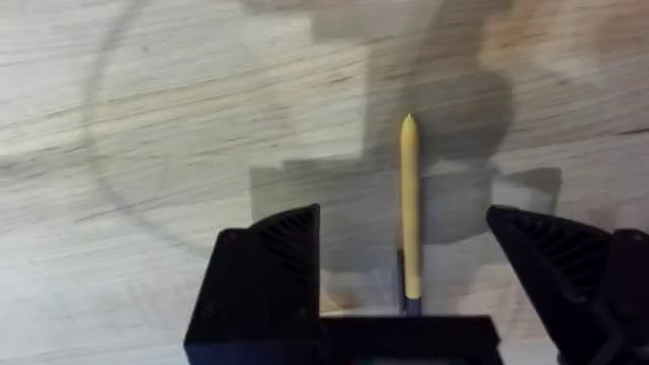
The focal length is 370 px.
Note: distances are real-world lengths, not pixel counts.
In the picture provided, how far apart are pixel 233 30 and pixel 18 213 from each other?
17.0 cm

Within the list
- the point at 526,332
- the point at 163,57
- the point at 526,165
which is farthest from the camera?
the point at 526,332

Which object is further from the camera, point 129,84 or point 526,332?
point 526,332

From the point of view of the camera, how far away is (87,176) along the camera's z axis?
0.705 feet

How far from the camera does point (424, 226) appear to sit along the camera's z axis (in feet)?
0.745

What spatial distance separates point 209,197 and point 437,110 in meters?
0.140

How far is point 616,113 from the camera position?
8.10 inches

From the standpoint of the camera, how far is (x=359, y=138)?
0.686 feet

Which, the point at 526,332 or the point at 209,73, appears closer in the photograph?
the point at 209,73

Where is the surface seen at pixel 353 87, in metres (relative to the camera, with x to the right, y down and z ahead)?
(0.017, -0.054, 0.200)

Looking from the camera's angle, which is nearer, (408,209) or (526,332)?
(408,209)

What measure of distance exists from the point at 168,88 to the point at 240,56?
0.043 metres

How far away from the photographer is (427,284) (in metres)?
0.240

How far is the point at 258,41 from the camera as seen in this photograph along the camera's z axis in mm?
193

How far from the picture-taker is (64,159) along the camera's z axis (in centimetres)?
21.2

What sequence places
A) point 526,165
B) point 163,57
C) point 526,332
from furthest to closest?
point 526,332
point 526,165
point 163,57

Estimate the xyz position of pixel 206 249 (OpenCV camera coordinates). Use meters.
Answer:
(-0.072, 0.040, 0.230)

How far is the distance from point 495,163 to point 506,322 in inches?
4.49

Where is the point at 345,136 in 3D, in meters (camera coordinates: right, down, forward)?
(0.013, -0.028, 0.209)

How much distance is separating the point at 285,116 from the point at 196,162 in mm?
59

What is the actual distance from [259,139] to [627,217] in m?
0.227

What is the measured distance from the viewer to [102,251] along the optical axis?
0.230 meters

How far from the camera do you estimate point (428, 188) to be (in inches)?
8.62
